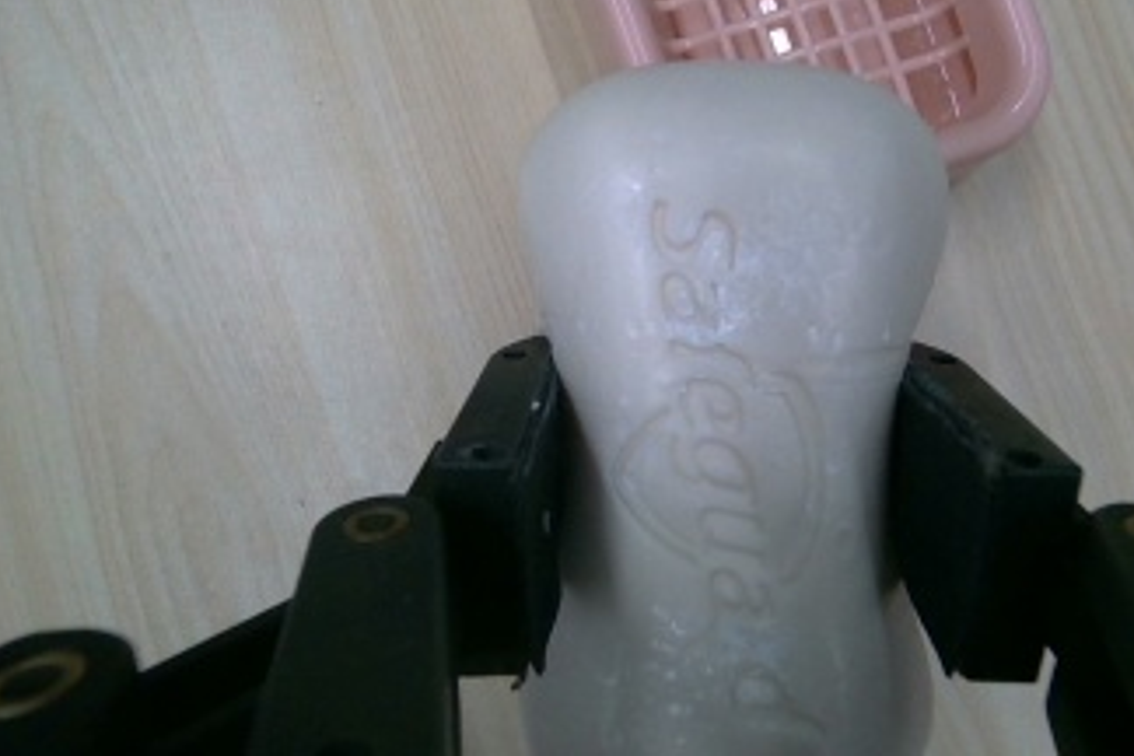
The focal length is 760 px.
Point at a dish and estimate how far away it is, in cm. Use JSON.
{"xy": [831, 5], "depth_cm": 17.4}
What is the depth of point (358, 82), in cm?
18.1
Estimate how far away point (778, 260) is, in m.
0.071
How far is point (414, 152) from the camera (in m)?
0.181
